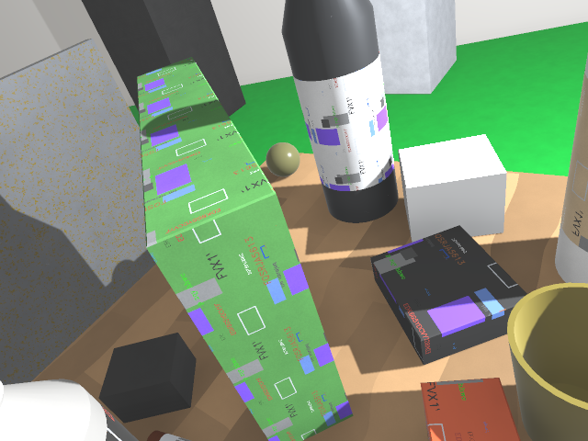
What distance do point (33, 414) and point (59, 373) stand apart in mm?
215

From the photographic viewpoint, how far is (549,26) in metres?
2.417

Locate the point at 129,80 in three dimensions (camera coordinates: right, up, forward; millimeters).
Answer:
(-1004, 853, 2536)

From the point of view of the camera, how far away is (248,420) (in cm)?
28.7

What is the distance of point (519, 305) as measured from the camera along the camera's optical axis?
8.41 inches

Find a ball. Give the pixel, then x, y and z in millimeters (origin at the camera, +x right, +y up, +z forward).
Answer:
(283,159), at (-13, 73, 501)

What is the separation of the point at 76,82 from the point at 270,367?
0.639 meters

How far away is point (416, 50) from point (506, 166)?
0.846 m

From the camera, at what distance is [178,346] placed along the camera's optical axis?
1.028 ft

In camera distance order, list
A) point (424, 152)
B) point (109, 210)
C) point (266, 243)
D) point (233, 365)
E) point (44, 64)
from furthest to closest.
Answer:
point (109, 210)
point (44, 64)
point (424, 152)
point (233, 365)
point (266, 243)

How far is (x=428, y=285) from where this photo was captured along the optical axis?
0.987ft

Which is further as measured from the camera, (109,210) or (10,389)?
(109,210)

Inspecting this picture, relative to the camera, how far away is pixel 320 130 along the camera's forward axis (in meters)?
0.368

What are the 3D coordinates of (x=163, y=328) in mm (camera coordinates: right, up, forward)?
(-118, -98, 377)

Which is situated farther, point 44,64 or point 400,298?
point 44,64

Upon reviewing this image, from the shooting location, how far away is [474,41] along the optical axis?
2.555m

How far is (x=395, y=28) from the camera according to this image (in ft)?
6.692

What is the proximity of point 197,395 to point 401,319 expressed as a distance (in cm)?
16.2
